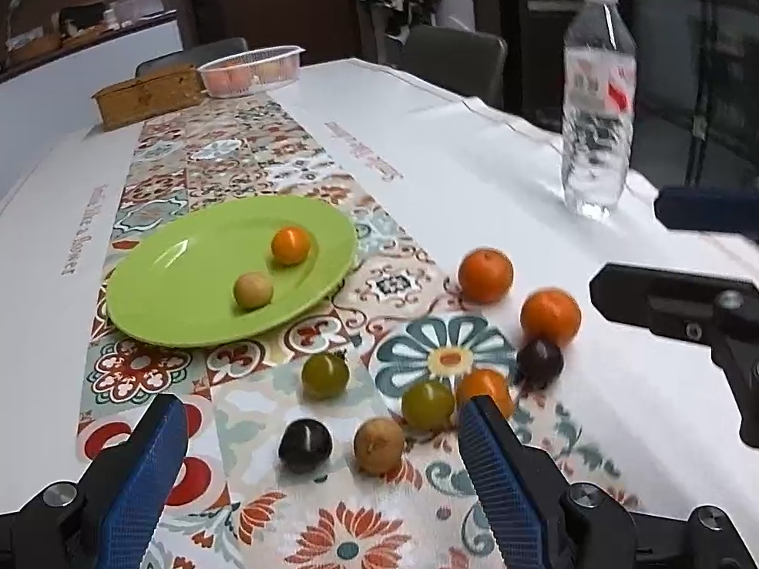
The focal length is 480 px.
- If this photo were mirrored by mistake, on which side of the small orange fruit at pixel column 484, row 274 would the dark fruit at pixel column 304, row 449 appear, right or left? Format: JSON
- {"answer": "right"}
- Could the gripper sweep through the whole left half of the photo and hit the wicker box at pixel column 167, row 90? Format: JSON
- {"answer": "yes"}
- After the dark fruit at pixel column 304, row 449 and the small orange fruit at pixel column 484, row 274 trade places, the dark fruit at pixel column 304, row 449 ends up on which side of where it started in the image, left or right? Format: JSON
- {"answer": "right"}
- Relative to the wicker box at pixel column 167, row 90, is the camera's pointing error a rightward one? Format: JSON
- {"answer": "yes"}
